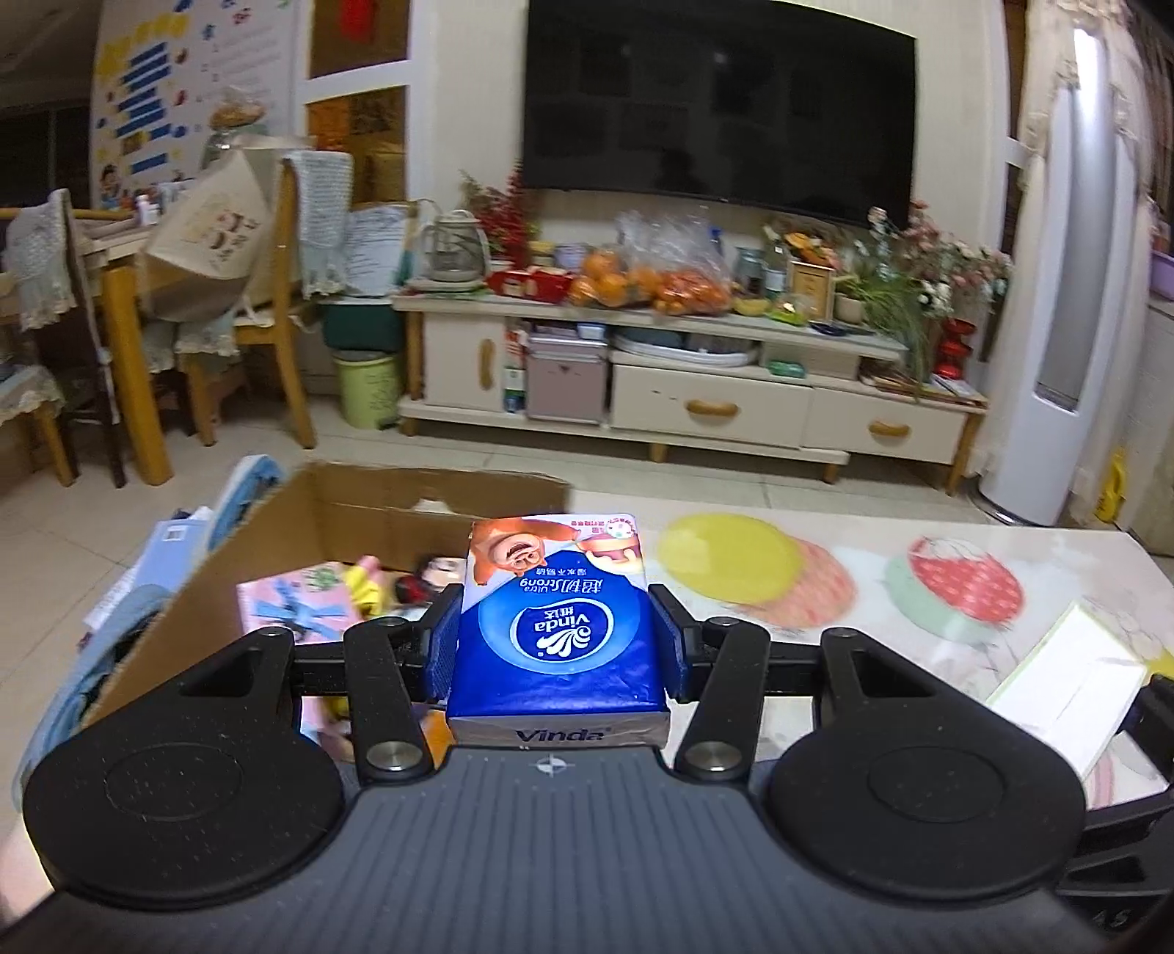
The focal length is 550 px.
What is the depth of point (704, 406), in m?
1.405
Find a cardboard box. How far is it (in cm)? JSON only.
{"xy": [336, 511], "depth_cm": 37.0}
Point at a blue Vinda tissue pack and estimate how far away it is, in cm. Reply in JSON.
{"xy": [556, 650], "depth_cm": 12.0}
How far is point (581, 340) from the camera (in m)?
1.385
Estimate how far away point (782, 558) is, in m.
0.456
